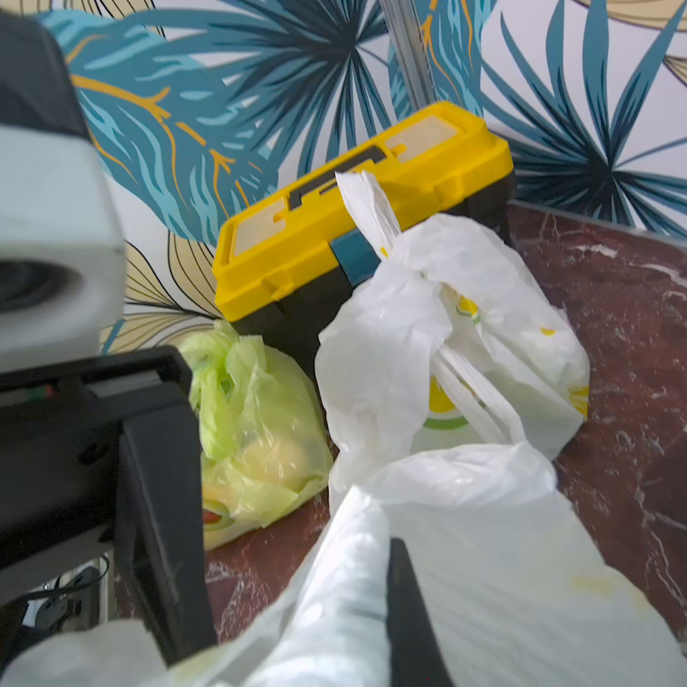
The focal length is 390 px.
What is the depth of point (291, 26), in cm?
52.9
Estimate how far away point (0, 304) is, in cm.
6.8
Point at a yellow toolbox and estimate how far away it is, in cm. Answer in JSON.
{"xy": [296, 256], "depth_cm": 42.0}
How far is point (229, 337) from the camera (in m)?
0.446
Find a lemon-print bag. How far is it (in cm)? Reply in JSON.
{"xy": [453, 361], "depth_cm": 27.1}
